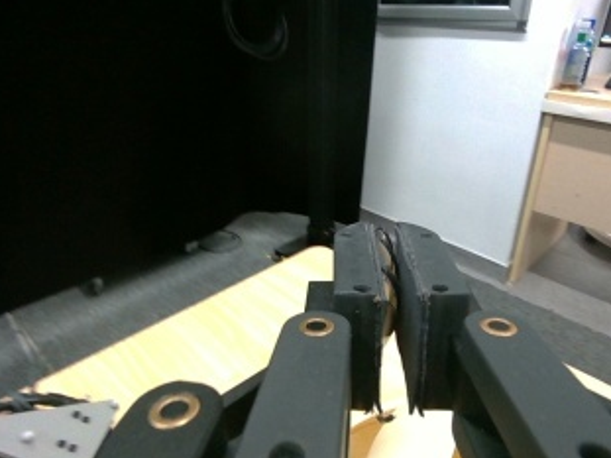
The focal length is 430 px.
1. What is the Euclidean distance between the spot at (527,52) and the white wall located at (443,124)? I need it in cm. No need to be exact. Write numbers in words.
thirty-nine centimetres
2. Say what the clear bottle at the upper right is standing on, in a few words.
a desk
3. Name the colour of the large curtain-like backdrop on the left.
black
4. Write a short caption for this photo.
Robot gripper over a wooden table
